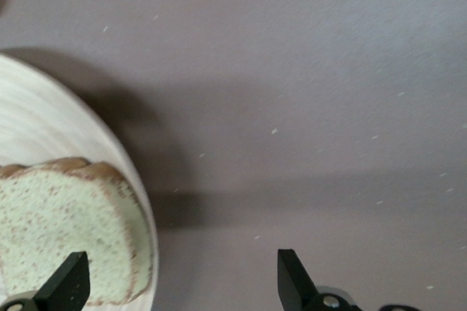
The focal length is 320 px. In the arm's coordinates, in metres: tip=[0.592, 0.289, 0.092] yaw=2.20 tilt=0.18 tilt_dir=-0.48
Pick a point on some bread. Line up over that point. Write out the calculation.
Bread: at (49, 210)
Spot straight below the gripper: (208, 191)
Error right in the picture: about -0.110 m
Error up in the picture: about -0.003 m
Picture right, in the arm's axes = (cos(yaw), sin(yaw)) = (cos(2.20), sin(2.20)) = (-0.589, 0.808)
Picture up, in the arm's axes = (-sin(yaw), cos(yaw)) = (-0.808, -0.589)
Move = error right * picture right + error up * picture up = -0.110 * (-0.589, 0.808) + (-0.003) * (-0.808, -0.589) = (0.067, -0.087) m
Target = tip + move = (0.592, 0.289) + (0.067, -0.087) = (0.659, 0.202) m
Length of the move = sqrt(0.067^2 + (-0.087)^2) = 0.110 m
Lined up before moving (within 0.02 m)? 0.110 >= 0.02, so no
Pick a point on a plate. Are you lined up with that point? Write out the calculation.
Plate: at (5, 113)
Spot straight below the gripper: (208, 191)
Error right in the picture: about -0.157 m
Error up in the picture: about 0.063 m
Picture right, in the arm's axes = (cos(yaw), sin(yaw)) = (cos(2.20), sin(2.20)) = (-0.589, 0.808)
Picture up, in the arm's axes = (-sin(yaw), cos(yaw)) = (-0.808, -0.589)
Move = error right * picture right + error up * picture up = -0.157 * (-0.589, 0.808) + 0.063 * (-0.808, -0.589) = (0.042, -0.164) m
Target = tip + move = (0.592, 0.289) + (0.042, -0.164) = (0.634, 0.125) m
Length of the move = sqrt(0.042^2 + (-0.164)^2) = 0.169 m
Lined up (within 0.02 m)? 0.169 >= 0.02, so no
